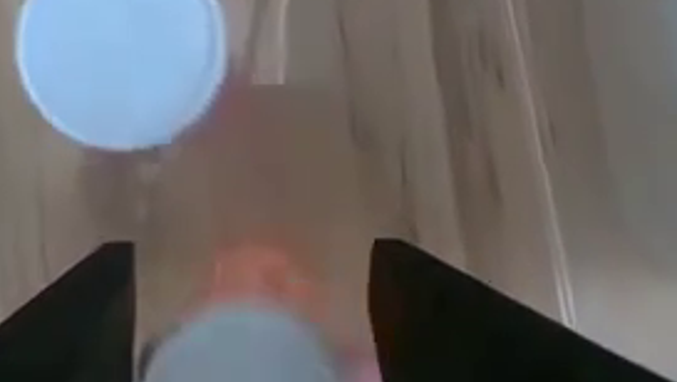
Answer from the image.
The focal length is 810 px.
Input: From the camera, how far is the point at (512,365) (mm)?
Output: It's about 75 mm away.
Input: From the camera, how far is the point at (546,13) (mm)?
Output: It's about 160 mm away.
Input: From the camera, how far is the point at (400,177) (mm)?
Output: It's about 160 mm away.
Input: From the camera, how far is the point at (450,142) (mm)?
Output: It's about 160 mm away.
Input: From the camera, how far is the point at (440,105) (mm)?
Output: It's about 160 mm away.
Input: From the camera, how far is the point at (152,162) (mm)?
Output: It's about 156 mm away.
